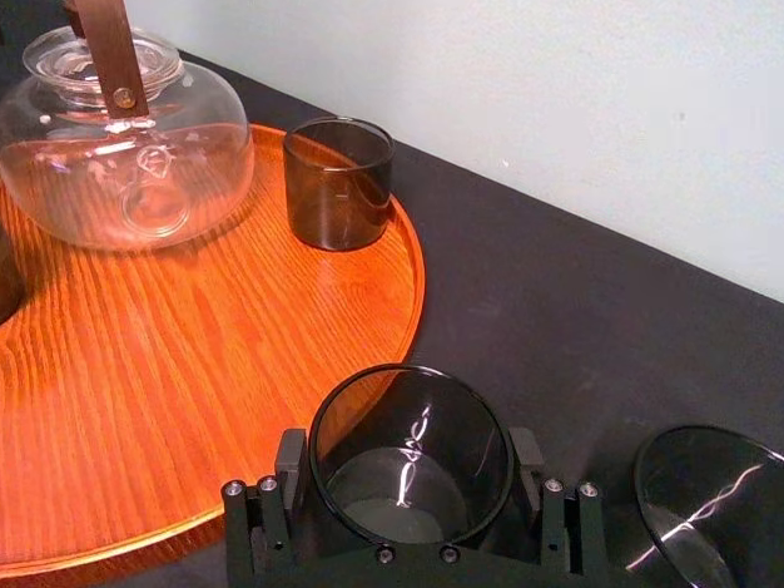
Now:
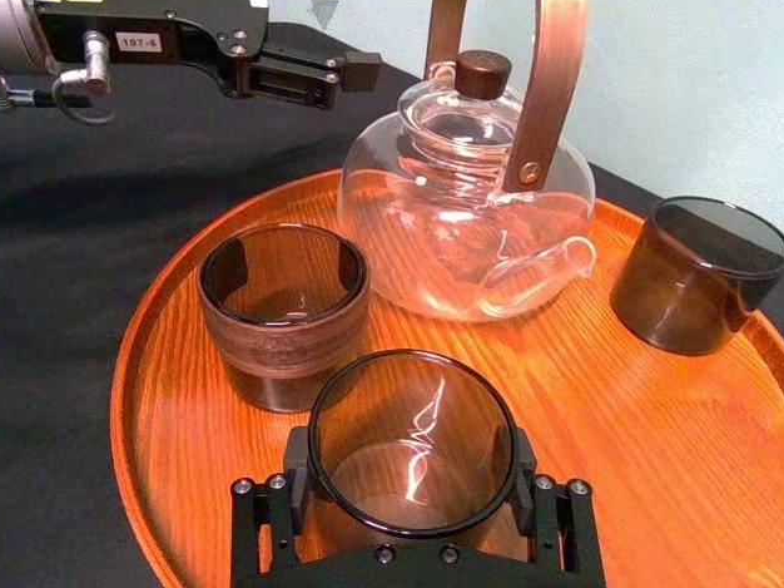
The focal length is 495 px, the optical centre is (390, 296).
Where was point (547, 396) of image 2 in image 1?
[205, 299]
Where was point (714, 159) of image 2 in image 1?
[403, 93]
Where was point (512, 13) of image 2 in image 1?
out of view
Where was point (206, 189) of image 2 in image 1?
out of view
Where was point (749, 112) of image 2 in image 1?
[414, 48]
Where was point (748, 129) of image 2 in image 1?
[417, 64]
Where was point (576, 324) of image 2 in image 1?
[252, 239]
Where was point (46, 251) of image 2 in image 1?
out of view
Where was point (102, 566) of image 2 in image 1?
out of view
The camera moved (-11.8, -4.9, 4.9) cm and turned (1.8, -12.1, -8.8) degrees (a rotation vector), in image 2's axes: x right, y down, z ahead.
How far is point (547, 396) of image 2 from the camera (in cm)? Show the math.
Same point in image 1: (205, 299)
Lens distortion: small
With the camera's turn undone = (205, 299) rotated by (-1.8, 12.1, 8.8) degrees = (317, 295)
Disparity in x = 317 - 547 = -230 px
Pixels from centre = 317 - 390 = -73 px
Depth = (focal length · move right - pixels from centre · move ahead) / disparity = (495 · (-11.8) - (-73) · 4.9) / (-230) = (-5841 - (-357.7)) / (-230) = -5483.3 / (-230) = 23.8 cm
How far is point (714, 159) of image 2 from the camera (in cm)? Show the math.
Same point in image 1: (403, 93)
Lens distortion: small
With the camera's turn undone = (403, 93) rotated by (-1.8, 12.1, 8.8) degrees = (539, 117)
Disparity in x = 539 - 714 = -175 px
Pixels from centre = 539 - 390 = 149 px
Depth = (focal length · move right - pixels from centre · move ahead) / disparity = (495 · (-11.8) - 149 · 4.9) / (-175) = (-5841 - 730.1) / (-175) = -6571.1 / (-175) = 37.5 cm
